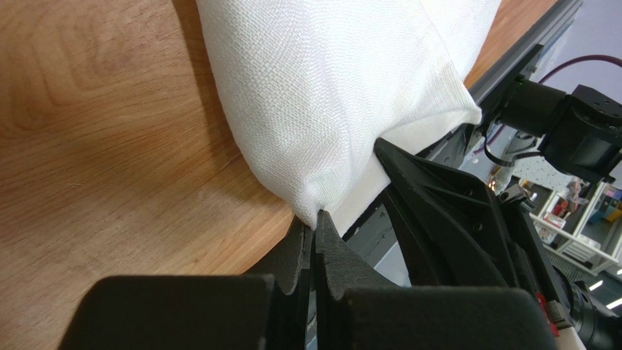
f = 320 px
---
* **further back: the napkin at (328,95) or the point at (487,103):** point at (487,103)
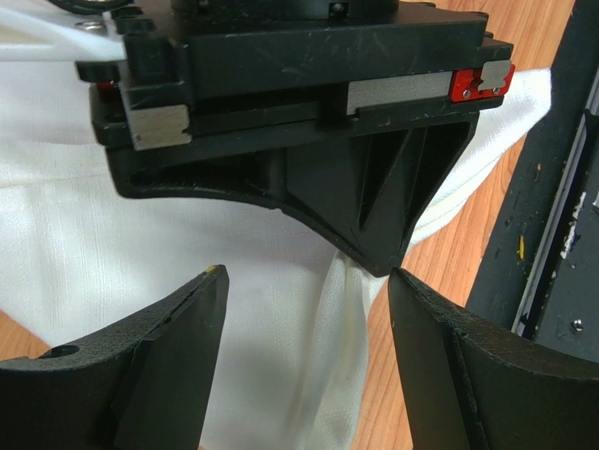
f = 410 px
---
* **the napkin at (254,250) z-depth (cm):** 19.5
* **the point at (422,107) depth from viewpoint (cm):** 9.8
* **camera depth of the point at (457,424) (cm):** 8.1
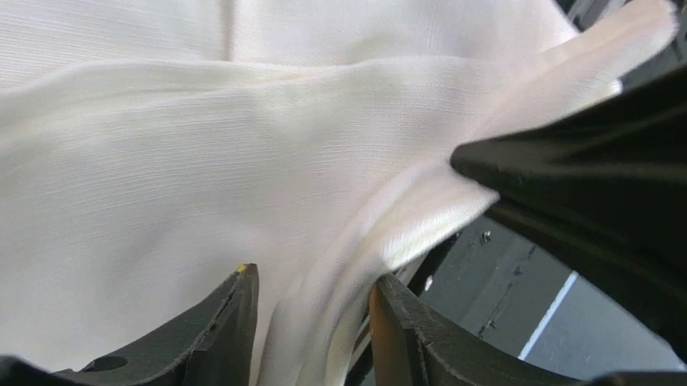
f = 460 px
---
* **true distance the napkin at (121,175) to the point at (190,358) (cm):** 8.1
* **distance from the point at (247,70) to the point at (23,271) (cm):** 9.1
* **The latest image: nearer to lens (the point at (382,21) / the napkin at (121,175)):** napkin at (121,175)
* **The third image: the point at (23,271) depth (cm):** 12.6
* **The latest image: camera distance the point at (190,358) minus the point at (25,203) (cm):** -4.9
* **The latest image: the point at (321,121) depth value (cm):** 17.0
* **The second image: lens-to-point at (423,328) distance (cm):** 10.4
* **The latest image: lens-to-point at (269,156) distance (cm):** 16.2
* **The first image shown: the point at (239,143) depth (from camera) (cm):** 12.1
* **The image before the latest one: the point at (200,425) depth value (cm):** 11.6
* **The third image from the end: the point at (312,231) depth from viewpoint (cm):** 11.4
